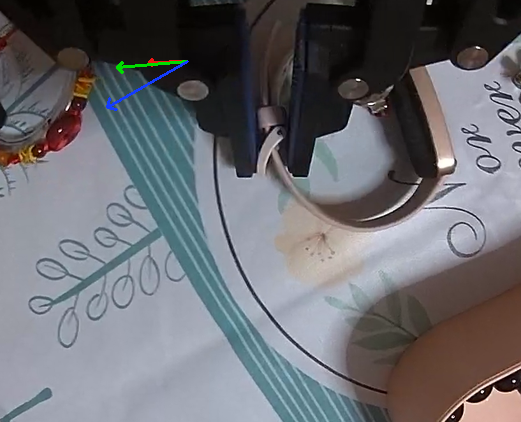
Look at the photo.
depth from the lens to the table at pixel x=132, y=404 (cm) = 14.6
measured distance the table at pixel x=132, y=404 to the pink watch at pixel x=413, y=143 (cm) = 14.9
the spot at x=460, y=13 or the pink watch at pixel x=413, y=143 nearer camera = spot at x=460, y=13
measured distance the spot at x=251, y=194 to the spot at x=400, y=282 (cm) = 6.3
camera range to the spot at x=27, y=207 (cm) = 14.1
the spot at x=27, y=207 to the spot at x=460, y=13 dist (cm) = 15.8
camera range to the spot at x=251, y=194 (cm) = 13.7
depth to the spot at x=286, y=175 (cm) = 13.2
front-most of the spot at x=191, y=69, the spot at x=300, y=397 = spot at x=191, y=69
